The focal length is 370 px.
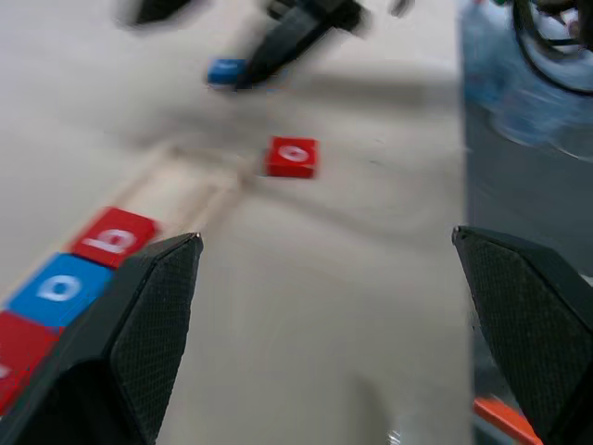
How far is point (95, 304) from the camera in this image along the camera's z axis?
6.5 cm

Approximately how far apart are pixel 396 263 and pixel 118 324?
14.6 centimetres

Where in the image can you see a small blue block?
[225, 71]

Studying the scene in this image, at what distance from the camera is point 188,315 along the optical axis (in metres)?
0.092

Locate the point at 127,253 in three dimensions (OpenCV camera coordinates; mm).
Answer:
(-80, 15, 168)

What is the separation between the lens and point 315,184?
0.221m

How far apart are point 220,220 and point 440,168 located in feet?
0.485

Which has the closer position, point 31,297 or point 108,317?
point 108,317

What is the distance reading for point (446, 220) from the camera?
0.680 feet

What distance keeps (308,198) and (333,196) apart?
0.015m

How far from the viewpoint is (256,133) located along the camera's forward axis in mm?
252

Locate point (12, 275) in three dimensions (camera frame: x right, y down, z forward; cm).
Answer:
(-13.2, 2.5, 16.5)

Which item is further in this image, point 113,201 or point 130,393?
point 113,201

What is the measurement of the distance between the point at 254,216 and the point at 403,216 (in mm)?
84

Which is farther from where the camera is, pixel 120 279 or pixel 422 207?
pixel 422 207

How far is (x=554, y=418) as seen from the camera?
6.4 centimetres

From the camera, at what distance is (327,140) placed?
0.830 feet

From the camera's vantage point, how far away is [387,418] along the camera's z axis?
0.133 m
